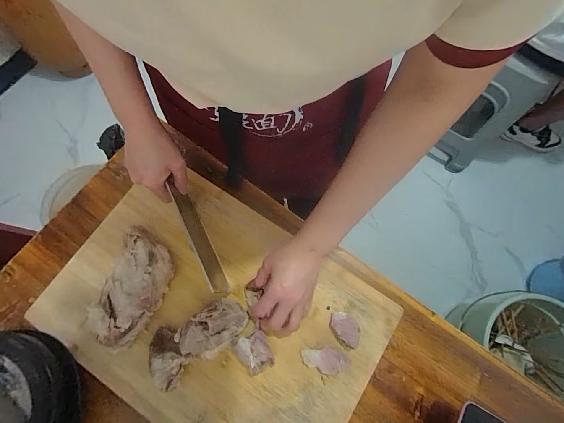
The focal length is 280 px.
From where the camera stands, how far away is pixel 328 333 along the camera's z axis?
428mm

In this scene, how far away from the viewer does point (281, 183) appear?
509 mm

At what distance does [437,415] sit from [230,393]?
1.020ft

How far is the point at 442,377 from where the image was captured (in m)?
0.429

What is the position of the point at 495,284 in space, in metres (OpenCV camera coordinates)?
(0.889, 0.303, 1.159)

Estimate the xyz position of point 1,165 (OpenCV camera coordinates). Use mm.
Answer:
(-1345, -221, 1339)

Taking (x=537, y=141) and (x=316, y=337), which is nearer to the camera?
(x=316, y=337)

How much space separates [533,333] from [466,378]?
77.9cm

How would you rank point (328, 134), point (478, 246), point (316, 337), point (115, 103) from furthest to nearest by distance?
point (478, 246) → point (328, 134) → point (316, 337) → point (115, 103)

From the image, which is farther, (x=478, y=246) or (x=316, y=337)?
(x=478, y=246)

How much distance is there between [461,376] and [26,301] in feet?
2.336

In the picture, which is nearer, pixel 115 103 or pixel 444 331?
pixel 115 103

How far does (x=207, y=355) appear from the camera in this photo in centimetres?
39.1

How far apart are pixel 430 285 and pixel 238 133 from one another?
3.782ft

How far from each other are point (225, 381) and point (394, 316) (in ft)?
0.918

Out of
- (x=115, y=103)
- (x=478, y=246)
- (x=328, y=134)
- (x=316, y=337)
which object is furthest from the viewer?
(x=478, y=246)

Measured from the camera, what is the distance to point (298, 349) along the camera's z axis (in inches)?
16.73

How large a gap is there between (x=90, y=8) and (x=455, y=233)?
1453 mm

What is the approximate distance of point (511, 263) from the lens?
3.860 ft

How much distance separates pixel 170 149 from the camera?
0.379 metres

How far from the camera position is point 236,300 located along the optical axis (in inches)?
17.49

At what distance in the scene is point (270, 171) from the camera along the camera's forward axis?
0.510 m

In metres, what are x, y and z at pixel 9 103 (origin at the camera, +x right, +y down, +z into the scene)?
(-1.372, -0.543, 1.406)
